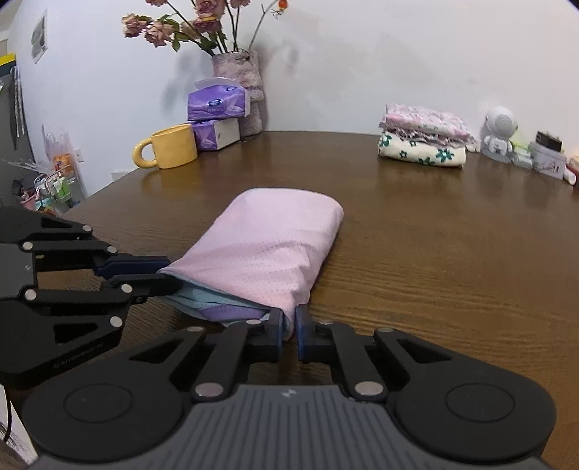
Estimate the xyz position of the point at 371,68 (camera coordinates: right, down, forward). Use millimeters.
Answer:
(207, -423, 577)

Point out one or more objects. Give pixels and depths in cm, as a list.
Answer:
- yellow mug [169,146]: 50.7 cm

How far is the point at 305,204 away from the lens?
0.757 feet

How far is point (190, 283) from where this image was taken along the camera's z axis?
0.182m

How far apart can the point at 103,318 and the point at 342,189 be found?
12.42 inches

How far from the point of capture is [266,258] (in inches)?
6.62

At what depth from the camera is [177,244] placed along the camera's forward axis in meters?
0.276

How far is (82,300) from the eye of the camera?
0.112 metres

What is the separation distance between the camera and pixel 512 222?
0.266m

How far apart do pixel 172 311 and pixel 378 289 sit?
0.162 m

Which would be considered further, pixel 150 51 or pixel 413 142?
pixel 150 51

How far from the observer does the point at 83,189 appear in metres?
1.388

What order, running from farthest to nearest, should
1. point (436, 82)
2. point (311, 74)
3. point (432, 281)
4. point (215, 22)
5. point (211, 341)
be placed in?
point (311, 74) → point (436, 82) → point (215, 22) → point (432, 281) → point (211, 341)

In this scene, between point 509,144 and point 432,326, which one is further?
point 509,144

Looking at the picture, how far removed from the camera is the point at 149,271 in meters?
0.179

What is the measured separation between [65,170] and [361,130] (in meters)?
1.697

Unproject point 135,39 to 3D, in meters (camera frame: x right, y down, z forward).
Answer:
(-0.603, -0.777, 0.743)

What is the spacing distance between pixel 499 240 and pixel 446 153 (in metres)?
0.233
